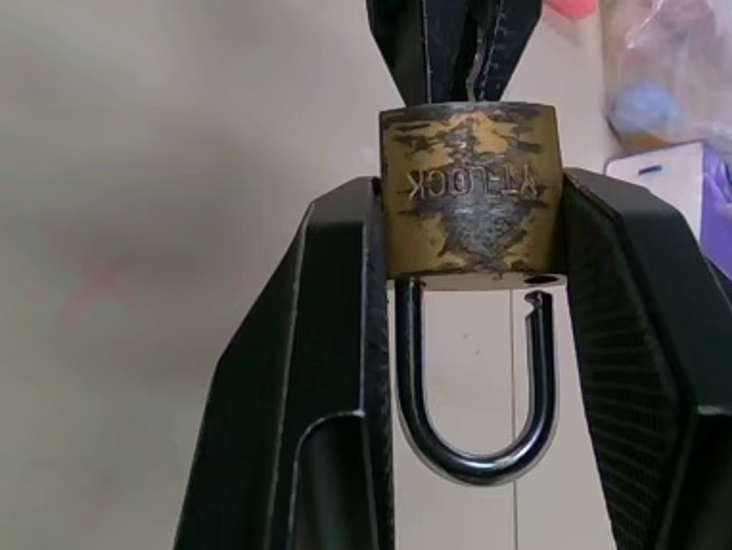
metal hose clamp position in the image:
not in view
